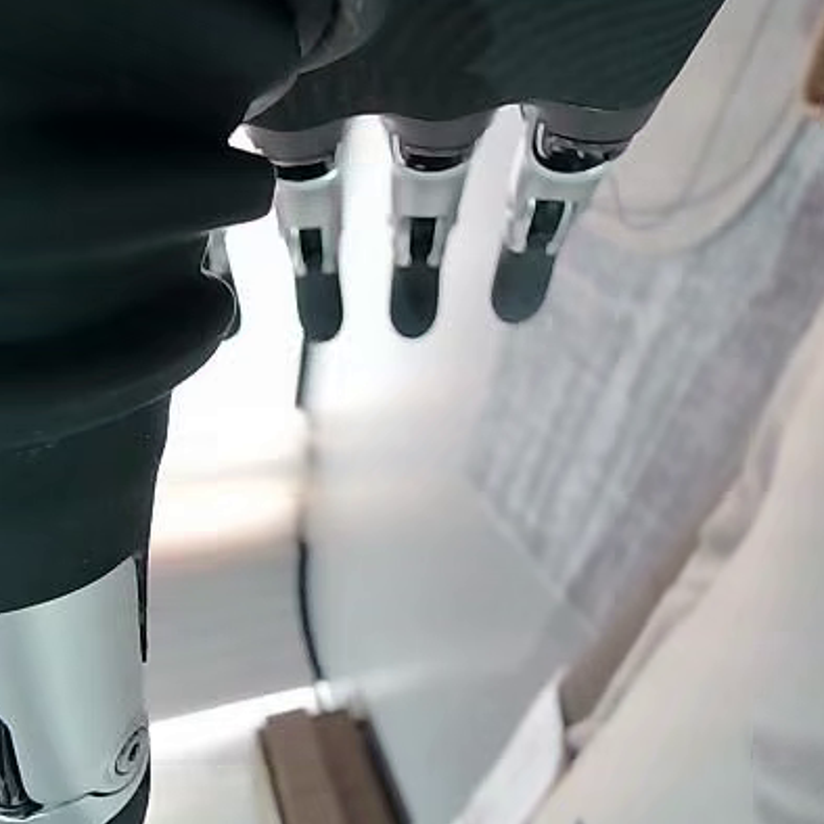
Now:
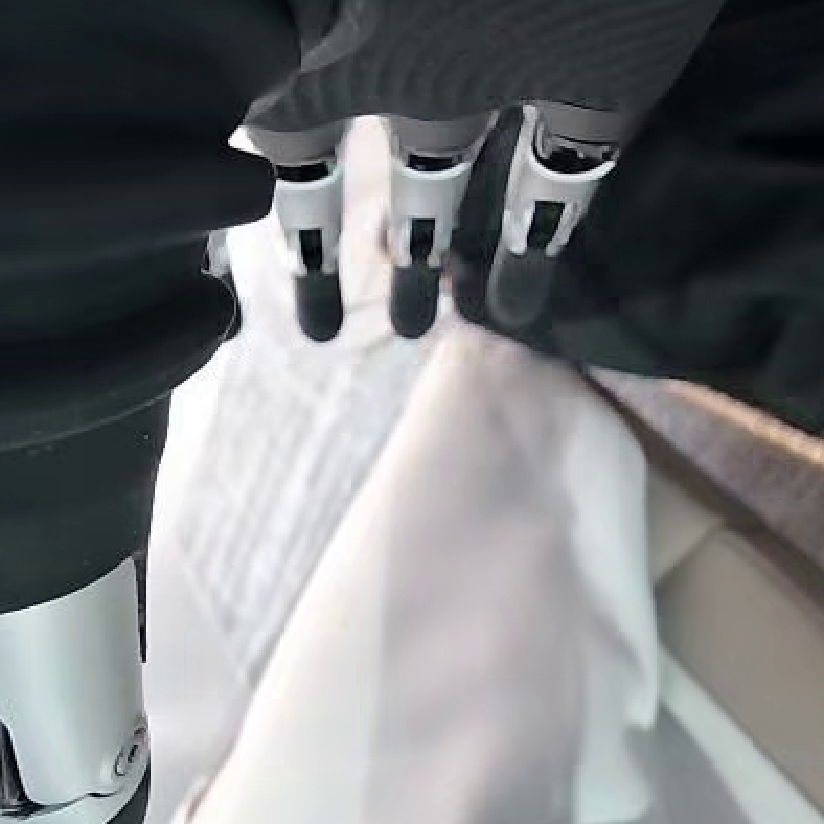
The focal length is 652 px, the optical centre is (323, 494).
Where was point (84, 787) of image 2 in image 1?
on the gripper
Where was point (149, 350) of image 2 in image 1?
on the gripper
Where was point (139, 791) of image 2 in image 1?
on the gripper
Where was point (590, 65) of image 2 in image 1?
on the gripper
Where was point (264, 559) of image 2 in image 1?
[578, 478]
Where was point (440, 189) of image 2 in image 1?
on the gripper
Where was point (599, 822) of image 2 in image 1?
out of view
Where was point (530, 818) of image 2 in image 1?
out of view
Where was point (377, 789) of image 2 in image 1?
out of view
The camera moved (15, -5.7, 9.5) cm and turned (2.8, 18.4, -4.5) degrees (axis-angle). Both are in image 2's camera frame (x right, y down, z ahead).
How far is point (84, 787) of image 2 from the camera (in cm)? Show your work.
Match in image 1: it moves with the camera, so can't triangulate
Depth by eye ≈ 8.7 cm
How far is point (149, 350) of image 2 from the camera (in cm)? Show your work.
Match in image 1: it moves with the camera, so can't triangulate
Depth by eye ≈ 6.2 cm
